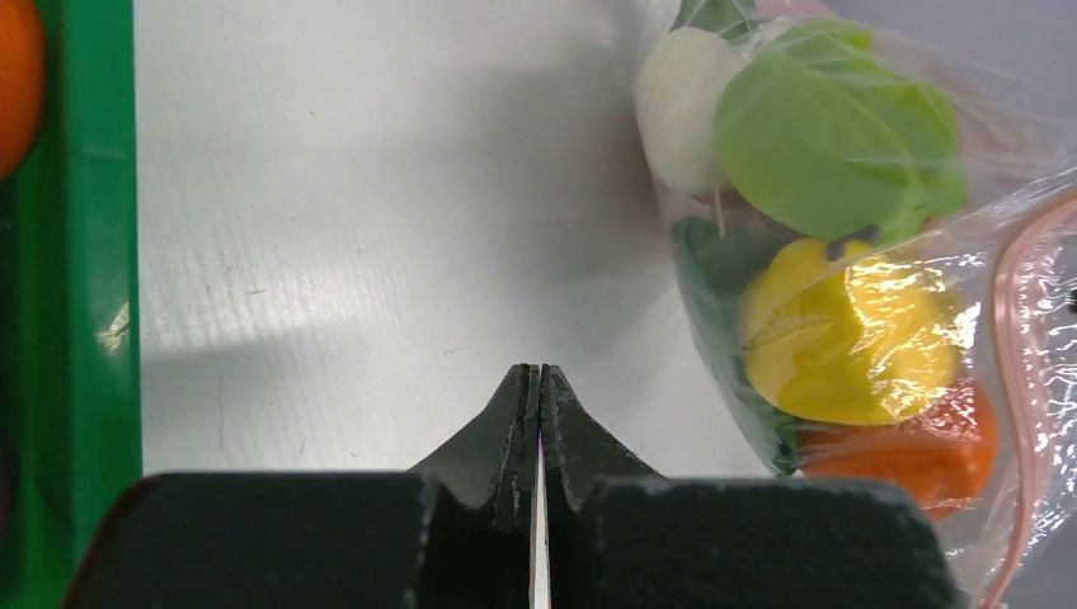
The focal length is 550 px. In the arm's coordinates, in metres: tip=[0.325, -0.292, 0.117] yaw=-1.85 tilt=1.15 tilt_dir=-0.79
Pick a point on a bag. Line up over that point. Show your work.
Bag: at (861, 164)
Spot straight below the gripper: (361, 364)
Offset right in the picture ≈ 0.072 m
Offset up in the picture ≈ 0.063 m
Picture right, in the arm's axes = (cos(yaw), sin(yaw)) = (cos(-1.85), sin(-1.85)) = (-0.276, -0.961)
Picture up, in the arm's axes = (-sin(yaw), cos(yaw)) = (0.961, -0.276)
Move = offset right * picture right + offset up * picture up = 0.072 * (-0.276, -0.961) + 0.063 * (0.961, -0.276) = (0.041, -0.087) m
Target = tip + move = (0.325, -0.292) + (0.041, -0.087) = (0.366, -0.379) m
Length of the move = sqrt(0.041^2 + (-0.087)^2) = 0.096 m
Lined up to begin with (within 0.02 m)? 0.096 >= 0.02, so no
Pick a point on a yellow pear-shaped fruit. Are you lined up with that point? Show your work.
Yellow pear-shaped fruit: at (850, 341)
Spot straight below the gripper: (361, 364)
Offset right in the picture ≈ 0.081 m
Offset up in the picture ≈ 0.011 m
Picture right, in the arm's axes = (cos(yaw), sin(yaw)) = (cos(-1.85), sin(-1.85)) = (-0.276, -0.961)
Picture up, in the arm's axes = (-sin(yaw), cos(yaw)) = (0.961, -0.276)
Move = offset right * picture right + offset up * picture up = 0.081 * (-0.276, -0.961) + 0.011 * (0.961, -0.276) = (-0.012, -0.081) m
Target = tip + move = (0.325, -0.292) + (-0.012, -0.081) = (0.313, -0.373) m
Length of the move = sqrt((-0.012)^2 + (-0.081)^2) = 0.082 m
Lined up (within 0.02 m)? 0.082 >= 0.02, so no
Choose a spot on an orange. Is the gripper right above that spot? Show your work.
Orange: at (32, 64)
Spot straight below the gripper: (361, 364)
Offset right in the picture ≈ -0.101 m
Offset up in the picture ≈ 0.062 m
Picture right, in the arm's axes = (cos(yaw), sin(yaw)) = (cos(-1.85), sin(-1.85)) = (-0.276, -0.961)
Picture up, in the arm's axes = (-sin(yaw), cos(yaw)) = (0.961, -0.276)
Move = offset right * picture right + offset up * picture up = -0.101 * (-0.276, -0.961) + 0.062 * (0.961, -0.276) = (0.087, 0.080) m
Target = tip + move = (0.325, -0.292) + (0.087, 0.080) = (0.412, -0.212) m
Length of the move = sqrt(0.087^2 + 0.080^2) = 0.118 m
Lined up (within 0.02 m)? 0.118 >= 0.02, so no
